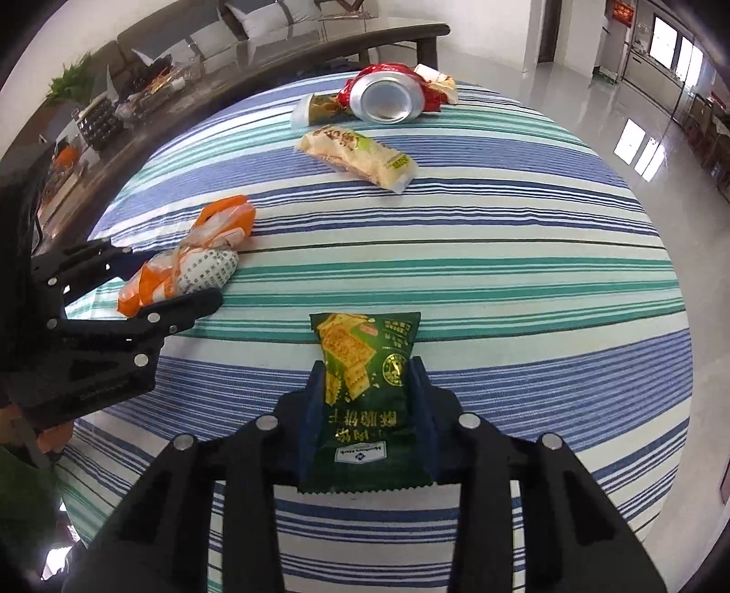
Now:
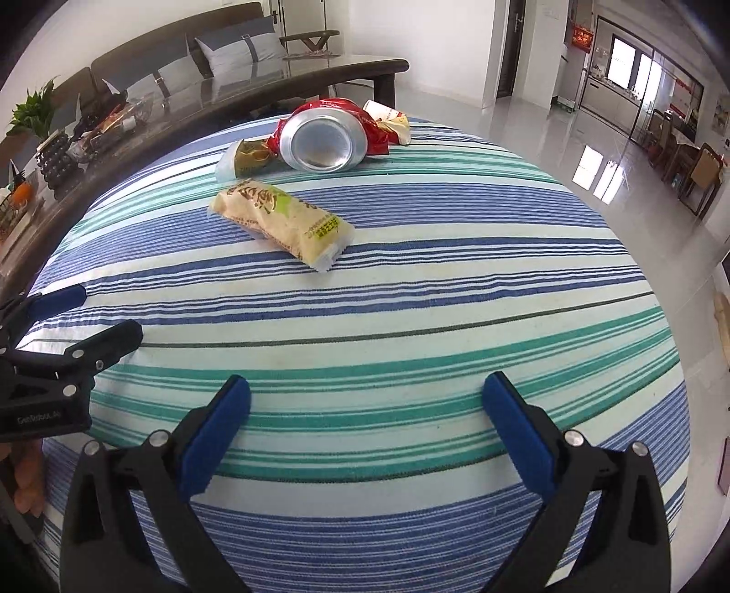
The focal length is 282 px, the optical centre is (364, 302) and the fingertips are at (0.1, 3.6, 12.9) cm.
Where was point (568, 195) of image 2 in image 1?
[595, 158]
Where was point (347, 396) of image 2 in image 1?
[418, 280]
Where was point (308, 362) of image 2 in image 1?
[388, 257]
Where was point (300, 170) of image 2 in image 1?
[367, 121]
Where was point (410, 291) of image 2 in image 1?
[462, 212]
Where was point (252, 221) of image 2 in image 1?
[336, 157]
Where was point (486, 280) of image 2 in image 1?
[520, 211]
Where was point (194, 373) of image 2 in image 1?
[291, 267]
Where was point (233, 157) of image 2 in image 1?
[307, 108]
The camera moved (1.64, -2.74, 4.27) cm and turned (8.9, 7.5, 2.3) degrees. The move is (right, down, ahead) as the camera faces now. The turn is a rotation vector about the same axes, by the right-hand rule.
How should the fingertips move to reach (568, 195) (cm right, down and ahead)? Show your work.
Same point in image 1: (595, 158)
Lens distortion: too large to triangulate
Estimated depth: about 20.4 cm
Right of the camera: about 19.7 cm
Down from the camera: about -10.3 cm
Offset = (right, down, depth) - fingertips = (19.7, -10.3, 20.4) - (0.1, 3.6, 12.9) = (19.6, -13.9, 7.5) cm
Between the fingers? no
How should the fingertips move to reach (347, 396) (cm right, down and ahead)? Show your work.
Same point in image 1: (418, 280)
Lens distortion: small
With the camera's turn undone = (418, 280) rotated by (-8.9, -7.5, -2.3) degrees = (380, 323)
Disparity in y = 323 - 396 = -73 px
Pixels from centre = 323 - 302 = 21 px
Depth = (focal length * move down - pixels from centre * move ahead) / disparity = (282 * (-2.74) - 21 * 4.27) / (-73) = (-772.68 - 89.67) / (-73) = -862.35 / (-73) = 11.8 cm
Right of the camera: about -0.7 cm
Down from the camera: about 4.1 cm
Offset = (right, down, depth) - fingertips = (-0.7, 4.1, 11.8) - (0.1, 3.6, 12.9) = (-0.8, 0.5, -1.1) cm
Between the fingers? yes
